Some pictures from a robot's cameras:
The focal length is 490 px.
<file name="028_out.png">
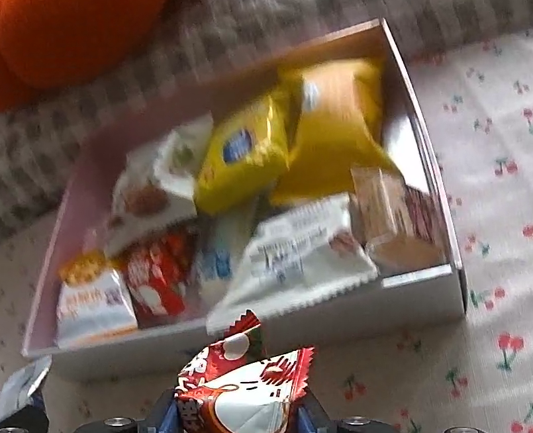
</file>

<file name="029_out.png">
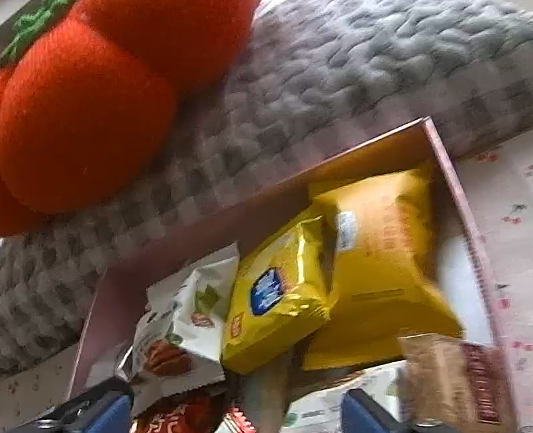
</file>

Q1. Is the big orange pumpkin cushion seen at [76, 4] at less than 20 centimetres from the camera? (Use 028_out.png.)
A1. Nope.

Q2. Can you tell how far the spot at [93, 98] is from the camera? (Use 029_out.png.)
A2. 29.1 centimetres.

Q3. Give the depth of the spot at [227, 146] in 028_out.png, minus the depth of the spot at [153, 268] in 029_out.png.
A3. -5.7 centimetres.

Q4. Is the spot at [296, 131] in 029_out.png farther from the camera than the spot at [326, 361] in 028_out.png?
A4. Yep.

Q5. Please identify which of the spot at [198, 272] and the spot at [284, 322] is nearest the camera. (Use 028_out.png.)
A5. The spot at [284, 322].

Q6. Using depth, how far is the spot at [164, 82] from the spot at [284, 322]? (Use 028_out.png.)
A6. 23.8 centimetres.

